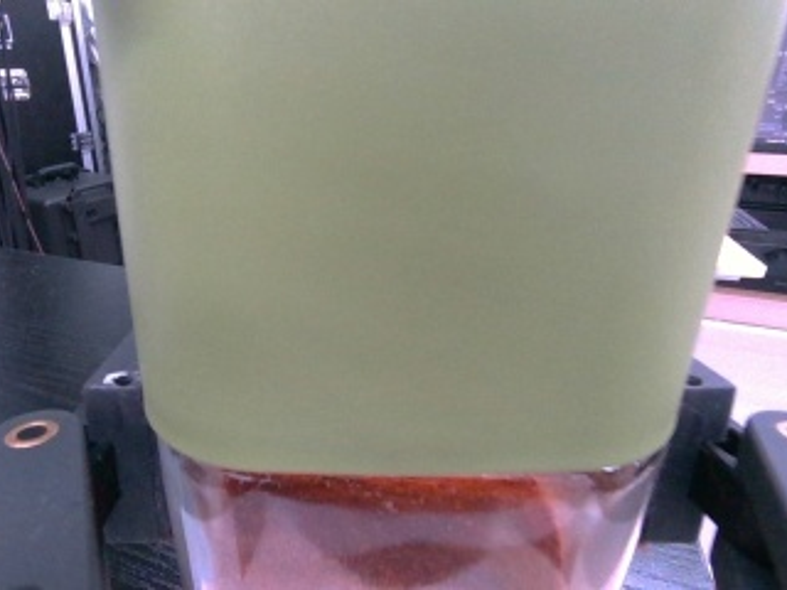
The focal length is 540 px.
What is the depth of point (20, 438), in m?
0.069
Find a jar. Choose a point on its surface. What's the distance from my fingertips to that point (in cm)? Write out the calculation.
Where the fingertips would meet: at (371, 334), depth ≈ 11.2 cm
Jar: at (411, 222), depth ≈ 4.8 cm
Forward = object depth - fingertip depth = 4.8 - 11.2 = -6.4 cm
Right of the fingertips ≈ -0.1 cm
Down from the fingertips ≈ -1.5 cm
Total distance = √(forward² + right² + down²) = √((-6.4)² + (-0.1)² + (-1.5)²) = 6.6 cm
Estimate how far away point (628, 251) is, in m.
0.049
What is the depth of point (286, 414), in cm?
5.5
